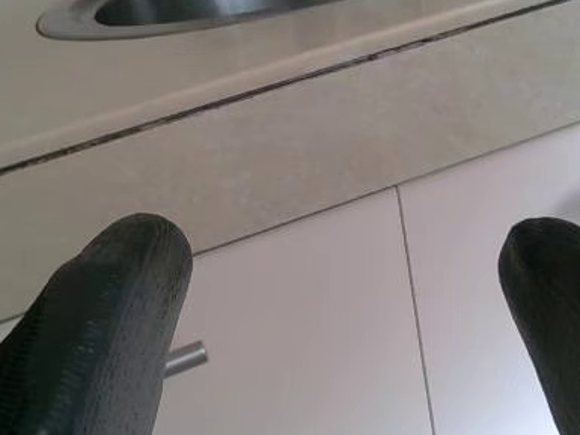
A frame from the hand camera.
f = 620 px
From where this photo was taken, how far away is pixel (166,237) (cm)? 9.6 centimeters.
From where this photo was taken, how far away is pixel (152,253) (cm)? 9.0 centimeters.
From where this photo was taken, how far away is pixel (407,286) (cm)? 36.2 centimeters.
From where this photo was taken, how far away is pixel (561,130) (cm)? 33.3 centimeters.
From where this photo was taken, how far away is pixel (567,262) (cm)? 8.3 centimeters.
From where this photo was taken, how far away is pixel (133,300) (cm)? 7.9 centimeters.
